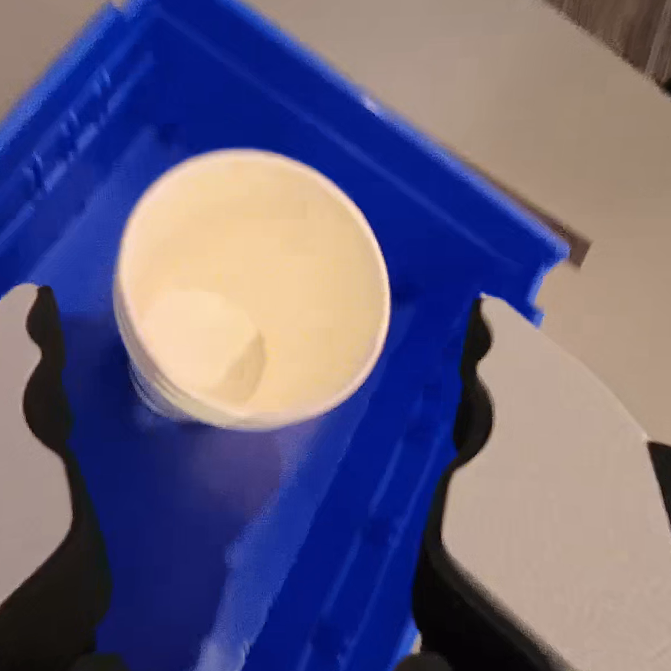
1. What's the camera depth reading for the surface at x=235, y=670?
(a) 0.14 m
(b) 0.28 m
(b)
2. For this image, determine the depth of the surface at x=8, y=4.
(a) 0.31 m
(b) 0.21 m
(a)
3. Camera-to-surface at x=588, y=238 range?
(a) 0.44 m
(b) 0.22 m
(a)
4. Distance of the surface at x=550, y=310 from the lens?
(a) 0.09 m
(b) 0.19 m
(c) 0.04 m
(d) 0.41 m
(d)
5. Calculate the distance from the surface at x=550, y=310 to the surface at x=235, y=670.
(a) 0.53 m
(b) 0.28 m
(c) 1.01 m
(b)
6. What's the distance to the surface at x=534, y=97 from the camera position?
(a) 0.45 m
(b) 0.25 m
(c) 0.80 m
(a)
